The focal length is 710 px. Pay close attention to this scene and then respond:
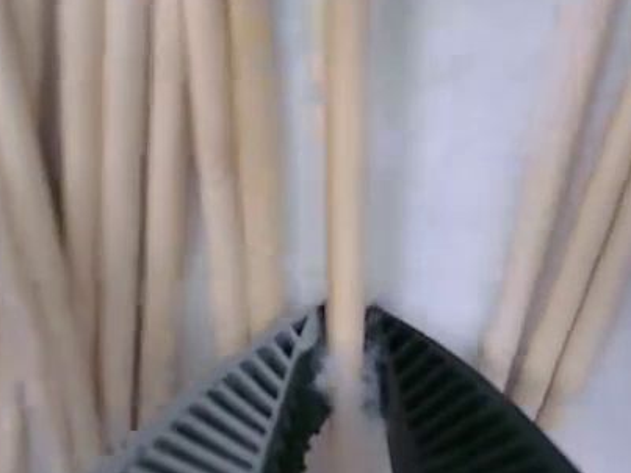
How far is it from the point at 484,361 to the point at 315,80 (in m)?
0.06

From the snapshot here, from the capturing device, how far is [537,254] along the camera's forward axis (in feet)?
0.37

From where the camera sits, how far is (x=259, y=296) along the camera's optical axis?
0.12 meters

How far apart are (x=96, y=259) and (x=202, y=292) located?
0.02m

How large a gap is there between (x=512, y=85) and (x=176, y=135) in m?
0.05

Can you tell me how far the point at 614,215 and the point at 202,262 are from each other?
0.230ft

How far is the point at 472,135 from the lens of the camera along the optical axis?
0.11 m

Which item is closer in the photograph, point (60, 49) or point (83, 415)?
point (60, 49)

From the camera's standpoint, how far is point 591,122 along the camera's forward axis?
0.345 feet

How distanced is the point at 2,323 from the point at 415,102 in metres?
0.08

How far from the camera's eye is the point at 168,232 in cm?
12.2

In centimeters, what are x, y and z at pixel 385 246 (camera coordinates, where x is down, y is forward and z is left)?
(0.2, 11.8, -1.2)

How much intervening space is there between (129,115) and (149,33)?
0.043ft

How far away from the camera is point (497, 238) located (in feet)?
0.38

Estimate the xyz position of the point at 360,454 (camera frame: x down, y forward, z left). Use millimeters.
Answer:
(39, 129, -8)

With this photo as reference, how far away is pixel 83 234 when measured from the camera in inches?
4.88

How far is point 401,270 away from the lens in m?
0.12

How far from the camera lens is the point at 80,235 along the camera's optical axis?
124 mm

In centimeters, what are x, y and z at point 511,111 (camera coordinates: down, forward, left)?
(-1.9, 10.6, -3.0)
